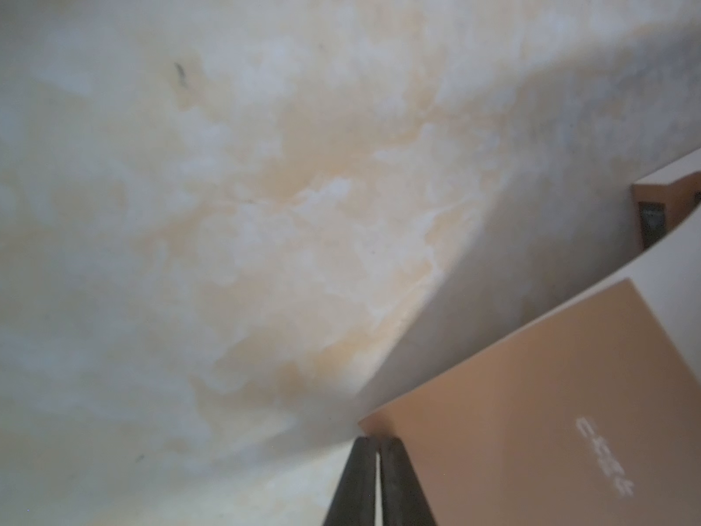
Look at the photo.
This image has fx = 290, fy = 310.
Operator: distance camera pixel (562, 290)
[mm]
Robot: 99 mm
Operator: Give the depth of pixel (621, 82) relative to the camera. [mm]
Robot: 86 mm
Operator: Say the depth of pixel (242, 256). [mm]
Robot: 80 mm
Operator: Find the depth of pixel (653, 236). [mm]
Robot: 94 mm
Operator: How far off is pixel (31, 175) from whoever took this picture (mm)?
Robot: 69 mm
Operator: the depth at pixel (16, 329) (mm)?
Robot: 75 mm
